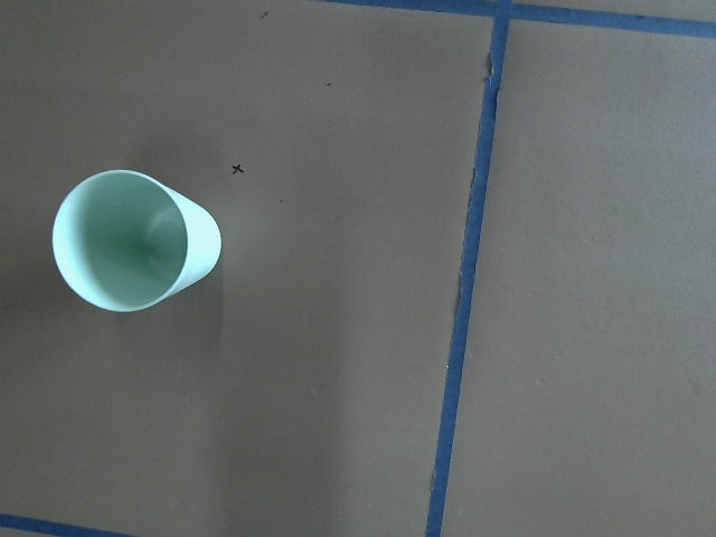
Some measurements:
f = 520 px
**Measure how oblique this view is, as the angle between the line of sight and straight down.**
4°

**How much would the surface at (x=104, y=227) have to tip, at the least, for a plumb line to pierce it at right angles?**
87°

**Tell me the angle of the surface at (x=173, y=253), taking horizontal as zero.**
3°

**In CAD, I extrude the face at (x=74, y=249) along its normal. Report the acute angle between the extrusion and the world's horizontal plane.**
11°

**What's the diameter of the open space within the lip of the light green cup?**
6.9 cm

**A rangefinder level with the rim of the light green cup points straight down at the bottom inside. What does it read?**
8.0 cm

